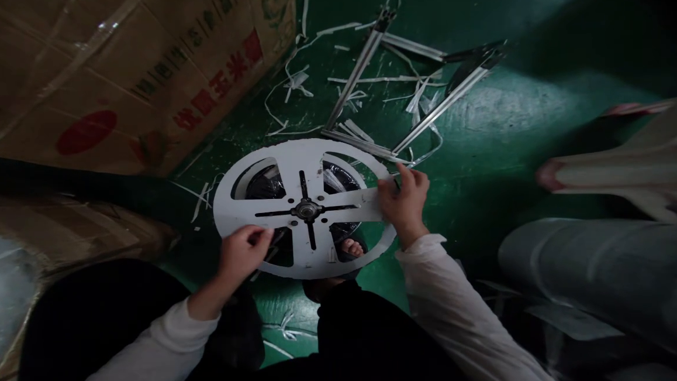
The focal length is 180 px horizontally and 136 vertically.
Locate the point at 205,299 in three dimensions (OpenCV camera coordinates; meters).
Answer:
(-0.174, 0.192, 0.205)

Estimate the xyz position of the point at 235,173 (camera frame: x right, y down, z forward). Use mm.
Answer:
(-203, -46, 331)

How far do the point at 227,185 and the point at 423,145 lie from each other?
1.840 feet

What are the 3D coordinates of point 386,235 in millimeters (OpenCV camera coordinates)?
(94, 120, 395)

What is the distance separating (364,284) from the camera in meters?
0.568

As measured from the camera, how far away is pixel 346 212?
37.6cm

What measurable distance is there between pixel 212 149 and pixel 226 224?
0.319 meters

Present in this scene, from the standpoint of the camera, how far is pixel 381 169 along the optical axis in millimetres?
388

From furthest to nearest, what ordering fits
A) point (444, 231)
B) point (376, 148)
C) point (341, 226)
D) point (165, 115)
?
point (444, 231) → point (376, 148) → point (341, 226) → point (165, 115)

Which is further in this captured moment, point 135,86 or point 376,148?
point 376,148

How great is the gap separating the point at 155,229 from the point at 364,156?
577mm

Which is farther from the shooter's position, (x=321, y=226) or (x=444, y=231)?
(x=444, y=231)

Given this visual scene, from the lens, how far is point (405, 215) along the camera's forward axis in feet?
1.071

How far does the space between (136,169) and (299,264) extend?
42.7 centimetres

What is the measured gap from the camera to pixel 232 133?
18.98 inches

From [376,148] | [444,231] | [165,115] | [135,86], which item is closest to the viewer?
[135,86]

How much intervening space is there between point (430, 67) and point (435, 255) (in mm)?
666

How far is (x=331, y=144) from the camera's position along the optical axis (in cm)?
37.1

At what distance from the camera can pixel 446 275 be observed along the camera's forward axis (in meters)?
0.289

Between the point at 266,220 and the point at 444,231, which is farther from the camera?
the point at 444,231

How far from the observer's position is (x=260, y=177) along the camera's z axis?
406 mm

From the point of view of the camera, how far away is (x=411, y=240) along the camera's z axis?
32.2cm

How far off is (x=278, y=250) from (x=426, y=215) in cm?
46.3
